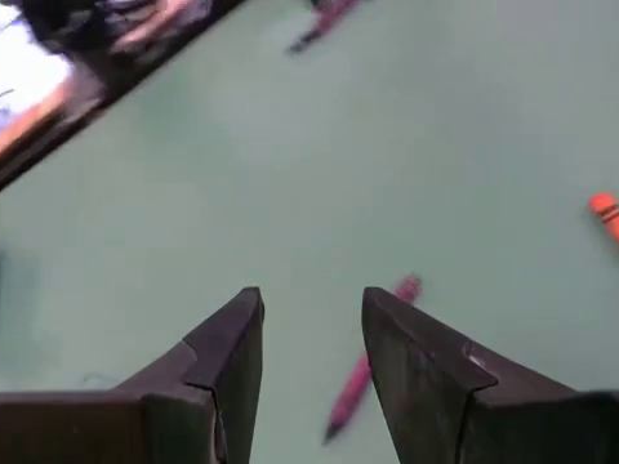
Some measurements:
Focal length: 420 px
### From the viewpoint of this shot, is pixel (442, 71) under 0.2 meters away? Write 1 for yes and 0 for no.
0

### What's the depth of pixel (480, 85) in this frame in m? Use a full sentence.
Pixel (480, 85) is at a depth of 0.287 meters.

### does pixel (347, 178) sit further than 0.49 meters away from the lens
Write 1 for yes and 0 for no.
0

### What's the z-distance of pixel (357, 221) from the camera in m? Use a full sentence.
Seen from the camera, pixel (357, 221) lies at a depth of 0.277 meters.

